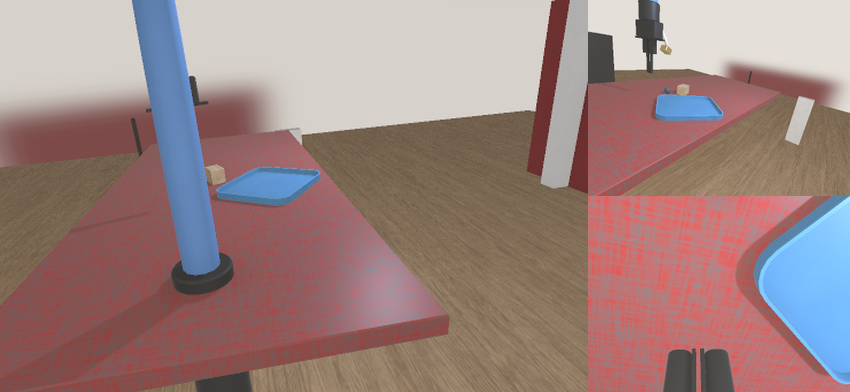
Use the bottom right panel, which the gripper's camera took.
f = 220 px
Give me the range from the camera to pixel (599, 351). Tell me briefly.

Somewhere near 8.6 inches.

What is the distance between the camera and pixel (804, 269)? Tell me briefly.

Its depth is about 7.7 inches.

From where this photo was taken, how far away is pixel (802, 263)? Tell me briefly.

Estimated at 7.5 inches.

